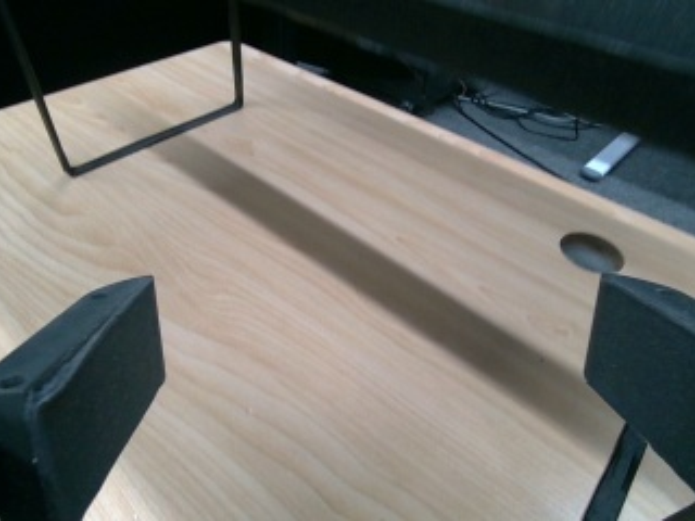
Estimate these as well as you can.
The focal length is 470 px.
Which one is more distant from the lens: the spot at (64, 378) or the spot at (146, 235)?
My answer is the spot at (146, 235).
What depth would a depth sensor at the camera report for the spot at (502, 420)?
The depth is 265 mm.
Estimate depth: the spot at (168, 196).
About 389 mm.
distance from camera to the spot at (370, 81)?
Approximately 1640 mm.
